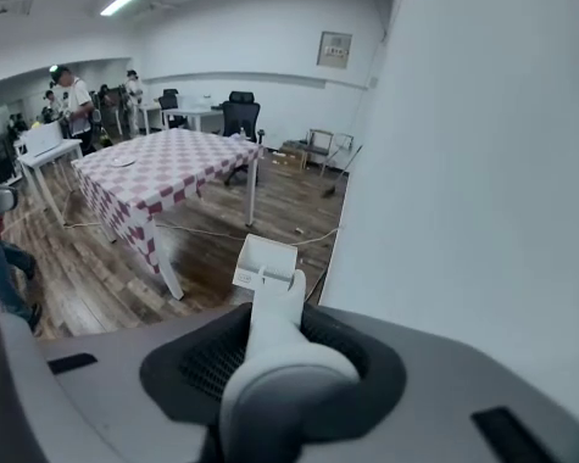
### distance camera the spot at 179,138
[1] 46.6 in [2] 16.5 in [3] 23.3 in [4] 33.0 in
[1] 46.6 in

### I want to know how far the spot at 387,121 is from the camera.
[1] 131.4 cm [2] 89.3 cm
[2] 89.3 cm

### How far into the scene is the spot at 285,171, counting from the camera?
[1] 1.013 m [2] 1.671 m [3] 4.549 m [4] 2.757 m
[4] 2.757 m

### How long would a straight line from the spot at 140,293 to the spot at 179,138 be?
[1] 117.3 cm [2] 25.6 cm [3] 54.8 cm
[1] 117.3 cm

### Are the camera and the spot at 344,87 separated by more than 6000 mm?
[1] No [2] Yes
[1] No

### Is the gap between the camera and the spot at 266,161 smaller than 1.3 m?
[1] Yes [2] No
[2] No

